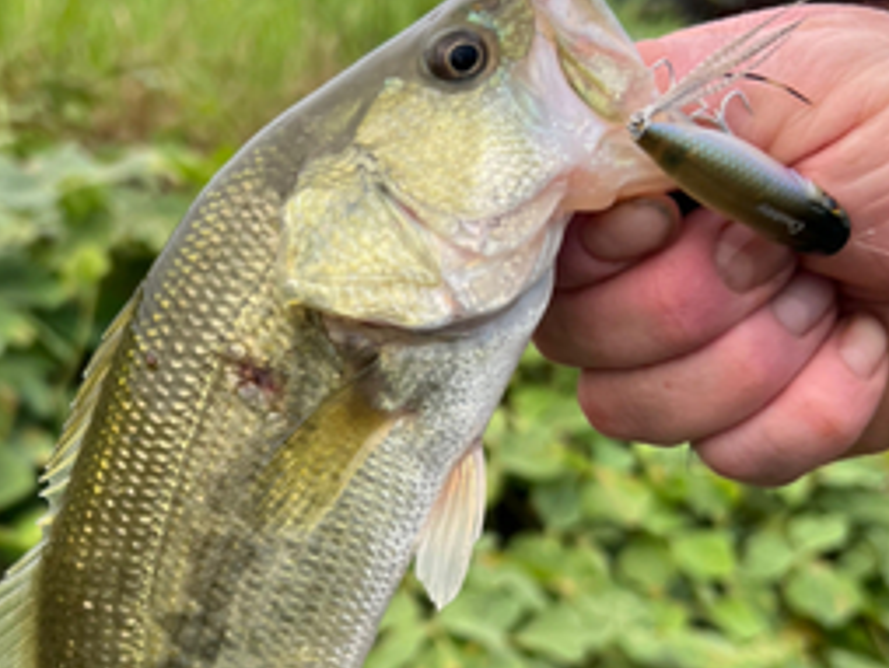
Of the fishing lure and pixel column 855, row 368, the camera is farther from pixel column 855, row 368.
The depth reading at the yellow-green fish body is 13.2 in.
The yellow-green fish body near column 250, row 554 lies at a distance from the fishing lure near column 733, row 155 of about 4.9 in.
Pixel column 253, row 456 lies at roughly 13.0 in from the camera.
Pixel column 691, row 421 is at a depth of 16.9 in.
